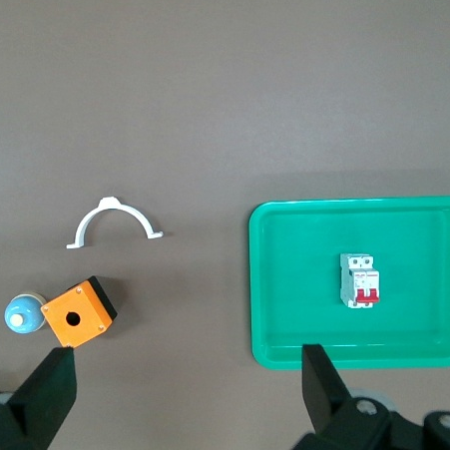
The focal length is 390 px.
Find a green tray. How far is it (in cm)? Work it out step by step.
Location: (291, 300)
Edges: (360, 199), (363, 368)
Apparent size = √((363 - 360)² + (368 - 199)²) = 169 px
True size ≈ 26.5 cm
Depth = focal length × true size / apparent size = 390 × 26.5 / 169 = 61.2 cm
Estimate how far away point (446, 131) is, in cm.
58.4
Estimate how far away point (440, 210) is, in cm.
58.8
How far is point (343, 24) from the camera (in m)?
0.575
